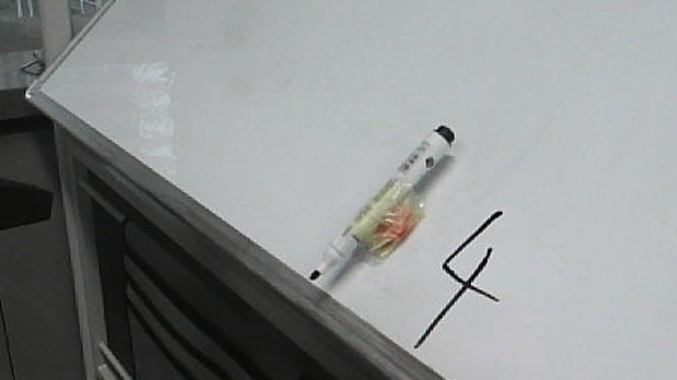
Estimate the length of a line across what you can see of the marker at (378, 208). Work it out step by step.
True span ≈ 13.3 cm
Edge pixels: (315, 279), (450, 129)
Span in the image = √((450 − 315)² + (279 − 129)²) = 202 px
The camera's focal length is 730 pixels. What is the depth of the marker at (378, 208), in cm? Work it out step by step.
Depth = focal length × true span / span in the image = 730 × 13.3 / 202 = 48.1 cm
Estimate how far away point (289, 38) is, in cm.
66.3
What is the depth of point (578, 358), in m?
0.368
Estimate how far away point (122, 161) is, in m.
0.704
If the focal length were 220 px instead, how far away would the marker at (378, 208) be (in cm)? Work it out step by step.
Depth = focal length × true span / span in the image = 220 × 13.3 / 202 = 14.5 cm
